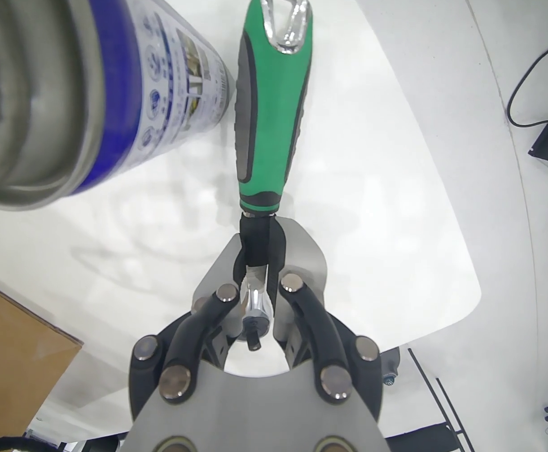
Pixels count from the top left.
Q: Does pixel (110, 293) appear closer to the camera than pixel (223, 31) in this picture?
A: no
Q: Does the wrench @ (272, 122) appear closer to the camera than pixel (317, 224) in this picture?
A: yes
Q: Does pixel (263, 363) appear closer to the camera than pixel (269, 197) in this picture?
A: no
Q: Does pixel (375, 12) appear closer to the camera than pixel (472, 290) in this picture?
A: no
Q: How far does the wrench @ (272, 122) sit from pixel (269, 197) in m?
A: about 0.04 meters
